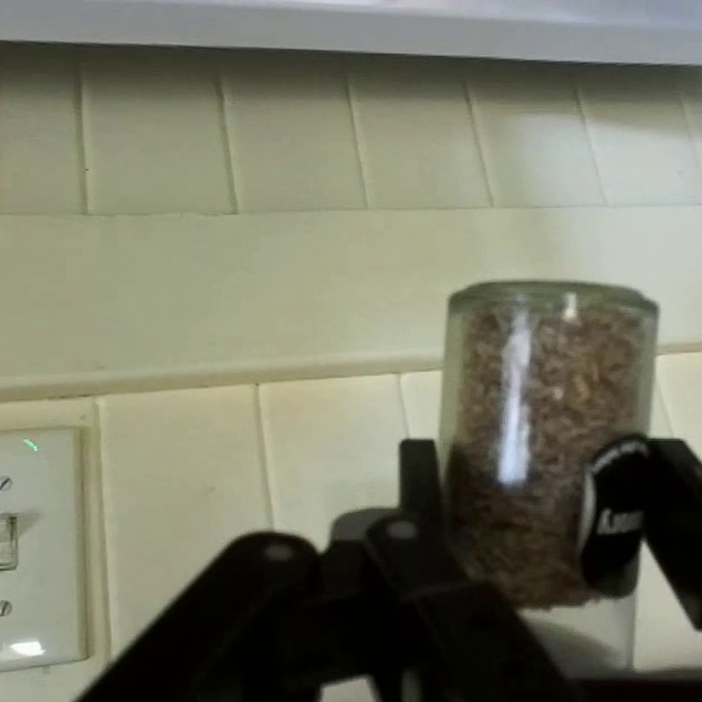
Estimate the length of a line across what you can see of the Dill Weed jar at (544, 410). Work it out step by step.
Real size ≈ 6.1 cm
Edges: (530, 608), (554, 282)
Size in the image = √((554 - 530)² + (608 - 282)²) = 327 px
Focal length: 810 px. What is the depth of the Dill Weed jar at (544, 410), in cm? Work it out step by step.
Depth = focal length · real size / size in the image = 810 · 6.1 / 327 = 15.1 cm
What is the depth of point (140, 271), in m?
0.441
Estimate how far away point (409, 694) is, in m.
0.106
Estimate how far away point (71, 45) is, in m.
0.486
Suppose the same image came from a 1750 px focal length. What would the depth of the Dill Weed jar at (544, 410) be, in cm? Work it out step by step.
Depth = focal length · real size / size in the image = 1750 · 6.1 / 327 = 32.6 cm
